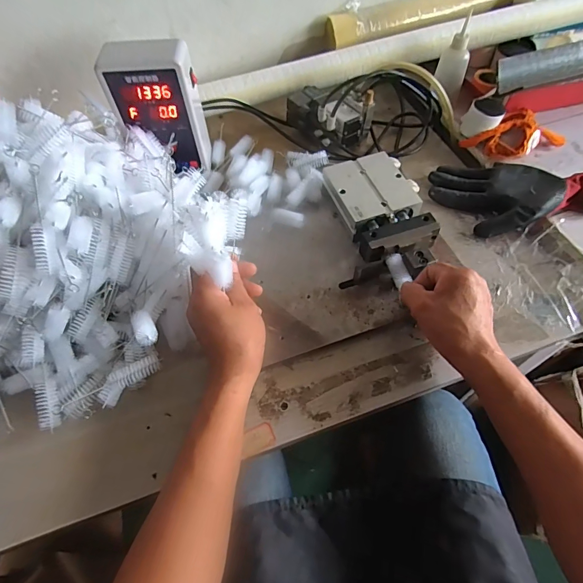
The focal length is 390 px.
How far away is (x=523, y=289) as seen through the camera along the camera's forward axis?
487 millimetres

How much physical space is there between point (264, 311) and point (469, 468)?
1.099ft

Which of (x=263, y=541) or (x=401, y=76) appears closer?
(x=263, y=541)

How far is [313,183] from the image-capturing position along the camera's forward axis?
1.844ft

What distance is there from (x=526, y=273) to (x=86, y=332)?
54.2 cm

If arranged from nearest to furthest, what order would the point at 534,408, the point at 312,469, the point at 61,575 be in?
the point at 534,408 → the point at 61,575 → the point at 312,469

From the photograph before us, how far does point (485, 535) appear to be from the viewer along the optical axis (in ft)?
1.45

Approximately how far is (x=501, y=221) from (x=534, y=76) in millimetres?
242

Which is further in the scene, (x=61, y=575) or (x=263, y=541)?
(x=61, y=575)

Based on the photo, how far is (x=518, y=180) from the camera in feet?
1.79

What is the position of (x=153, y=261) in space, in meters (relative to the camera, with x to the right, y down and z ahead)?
(-0.154, -0.033, 0.429)

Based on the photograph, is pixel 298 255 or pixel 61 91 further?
pixel 61 91

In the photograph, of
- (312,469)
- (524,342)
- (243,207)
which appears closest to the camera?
(243,207)

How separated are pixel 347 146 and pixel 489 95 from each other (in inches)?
8.95

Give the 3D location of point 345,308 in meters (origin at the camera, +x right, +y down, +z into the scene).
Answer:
(0.065, 0.020, 0.466)

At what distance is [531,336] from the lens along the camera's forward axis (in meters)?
0.45

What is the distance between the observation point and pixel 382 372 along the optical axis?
0.43 meters

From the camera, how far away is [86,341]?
43.5cm

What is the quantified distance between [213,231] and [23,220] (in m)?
0.19

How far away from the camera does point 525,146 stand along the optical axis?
57.6 centimetres

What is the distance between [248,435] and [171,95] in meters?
0.43

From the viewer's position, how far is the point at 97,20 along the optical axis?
586 mm

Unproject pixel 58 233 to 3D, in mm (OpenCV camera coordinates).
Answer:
(-229, -57, 381)
